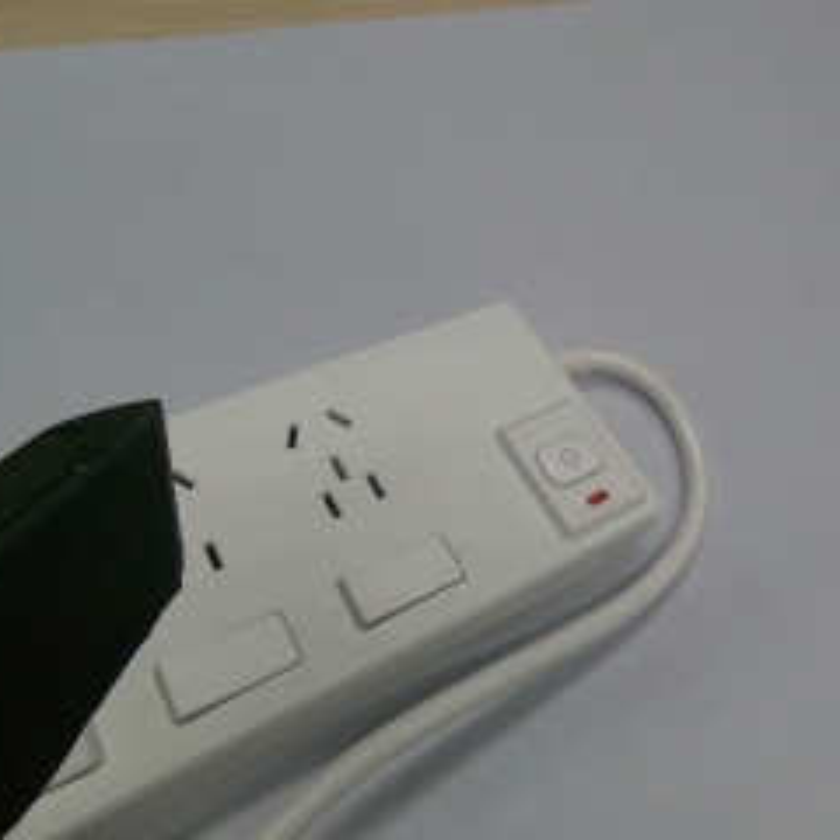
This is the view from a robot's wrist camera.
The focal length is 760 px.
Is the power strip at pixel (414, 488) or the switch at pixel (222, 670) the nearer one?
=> The switch
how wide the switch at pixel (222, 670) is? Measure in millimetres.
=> Around 13 mm
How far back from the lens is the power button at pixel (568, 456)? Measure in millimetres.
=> Around 213 mm
